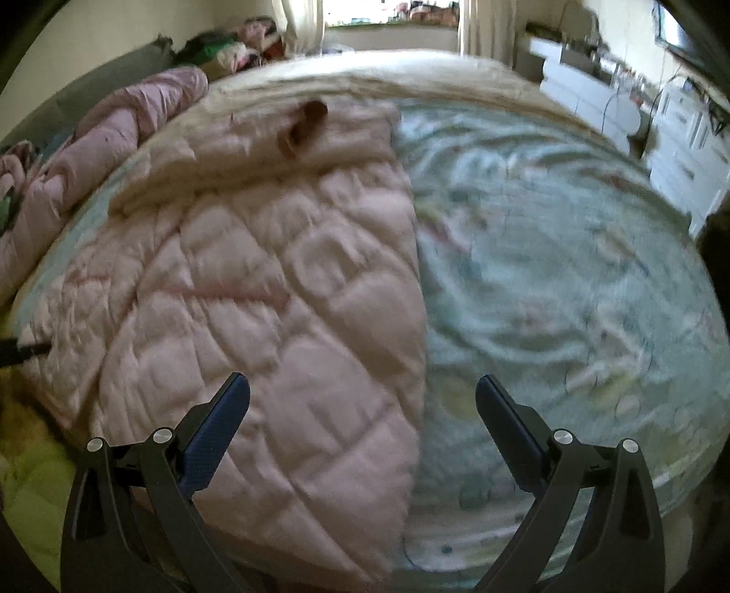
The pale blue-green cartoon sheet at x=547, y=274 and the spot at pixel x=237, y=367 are 0.267 m apart.
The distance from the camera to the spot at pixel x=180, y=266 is 0.221 m.
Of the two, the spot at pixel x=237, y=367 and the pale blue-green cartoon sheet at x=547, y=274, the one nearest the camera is the spot at pixel x=237, y=367.
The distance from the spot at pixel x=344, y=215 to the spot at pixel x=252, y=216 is 0.096 m.
